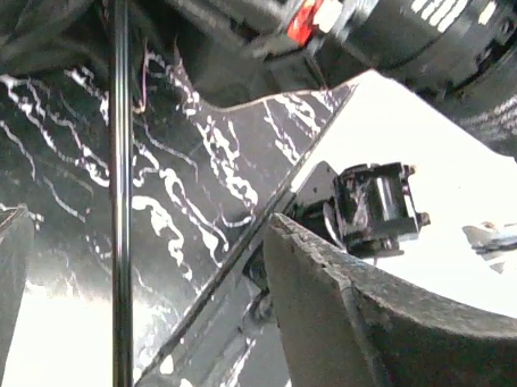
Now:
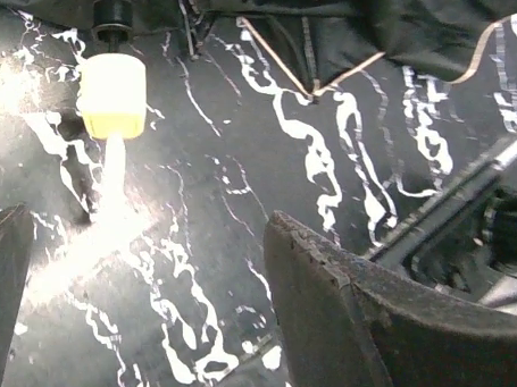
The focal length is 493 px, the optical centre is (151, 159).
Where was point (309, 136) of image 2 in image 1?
[149, 205]
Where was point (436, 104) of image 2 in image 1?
[234, 160]
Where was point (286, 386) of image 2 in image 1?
[183, 383]
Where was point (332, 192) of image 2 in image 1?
[176, 237]
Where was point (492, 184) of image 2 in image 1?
[291, 202]
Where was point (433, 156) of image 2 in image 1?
[243, 194]
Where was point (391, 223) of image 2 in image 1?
[225, 247]
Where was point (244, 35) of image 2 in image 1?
[85, 152]
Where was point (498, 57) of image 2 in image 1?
[269, 117]
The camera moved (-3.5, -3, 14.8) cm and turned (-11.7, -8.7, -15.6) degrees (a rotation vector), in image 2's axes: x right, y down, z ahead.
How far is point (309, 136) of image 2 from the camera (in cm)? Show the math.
Same point in image 1: (149, 205)
Lens distortion: small
Corrected for the turn = (149, 205) rotated by (11.7, 8.7, 15.6) degrees = (225, 113)
Disparity in x = 225 - 309 = -84 px
Pixels from centre = 225 - 151 = 74 px
Depth = (focal length × move right - pixels from centre × move ahead) / disparity = (493 × (-3.5) - 74 × 14.8) / (-84) = (-1725.5 - 1095.2) / (-84) = -2820.7 / (-84) = 33.6 cm
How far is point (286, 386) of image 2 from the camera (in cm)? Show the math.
Same point in image 1: (183, 383)
Lens distortion: small
Corrected for the turn = (183, 383) rotated by (11.7, 8.7, 15.6) degrees = (209, 283)
Disparity in y = 283 - 386 = -103 px
Pixels from centre = 283 - 159 = 124 px
Depth = (focal length × move down - pixels from centre × move ahead) / disparity = (493 × (-3) - 124 × 14.8) / (-103) = (-1479 - 1835.2) / (-103) = -3314.2 / (-103) = 32.2 cm
